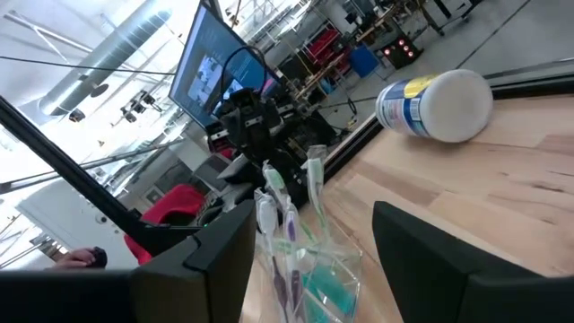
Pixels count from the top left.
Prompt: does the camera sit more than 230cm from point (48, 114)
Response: Yep

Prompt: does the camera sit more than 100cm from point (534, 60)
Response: Yep

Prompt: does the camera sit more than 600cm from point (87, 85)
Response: Nope

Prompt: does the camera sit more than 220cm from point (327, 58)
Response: Yep

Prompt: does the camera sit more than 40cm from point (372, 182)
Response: Yep

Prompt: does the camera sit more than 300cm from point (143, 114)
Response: Yep

